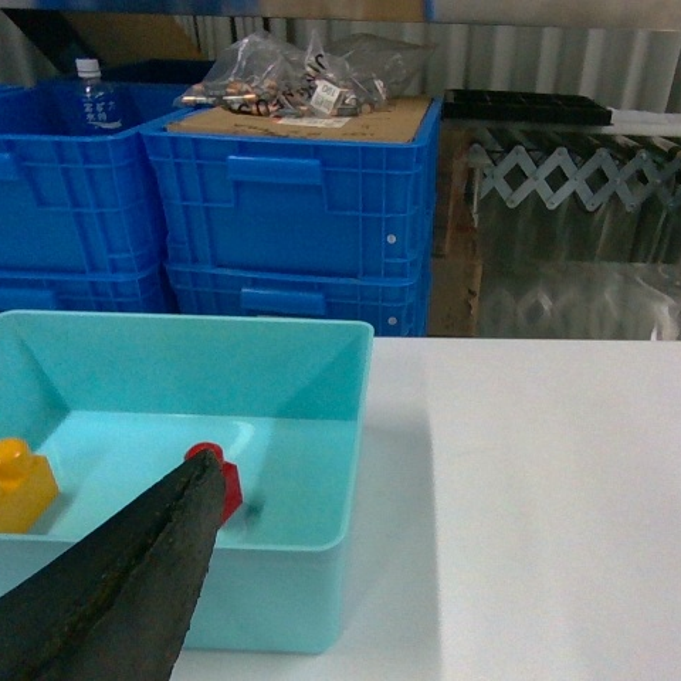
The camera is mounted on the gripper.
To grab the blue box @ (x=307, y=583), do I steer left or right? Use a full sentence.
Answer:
Relative to the end effector, the blue box @ (x=307, y=583) falls on the left.
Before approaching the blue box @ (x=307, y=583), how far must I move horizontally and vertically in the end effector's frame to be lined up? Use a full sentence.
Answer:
To center the blue box @ (x=307, y=583) on the tool axis, the gripper moves 0.057 meters to the left and 0.175 meters down.
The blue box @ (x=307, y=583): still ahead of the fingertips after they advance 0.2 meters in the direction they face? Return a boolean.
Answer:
False
